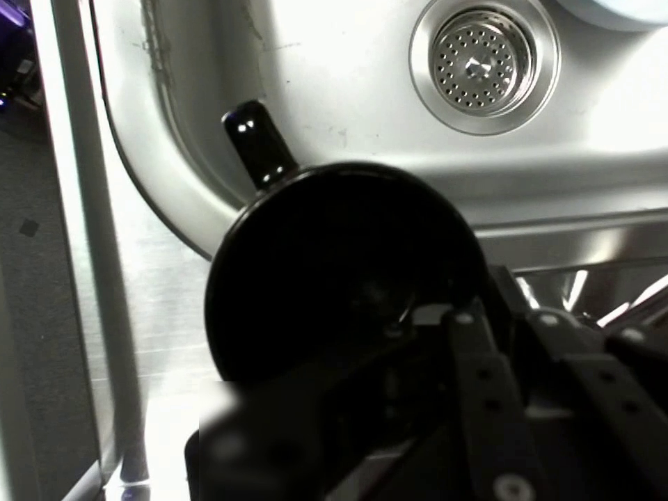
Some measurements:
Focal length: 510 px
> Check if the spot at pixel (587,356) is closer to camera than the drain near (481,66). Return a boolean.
True
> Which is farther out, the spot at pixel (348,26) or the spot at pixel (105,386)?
The spot at pixel (348,26)
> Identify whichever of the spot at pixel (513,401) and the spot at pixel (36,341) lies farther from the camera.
The spot at pixel (36,341)
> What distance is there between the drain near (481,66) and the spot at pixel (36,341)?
122.0 cm
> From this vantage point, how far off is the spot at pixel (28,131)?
120.0 cm
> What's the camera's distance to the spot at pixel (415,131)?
41.3 cm
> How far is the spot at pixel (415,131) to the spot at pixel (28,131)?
109.8 cm
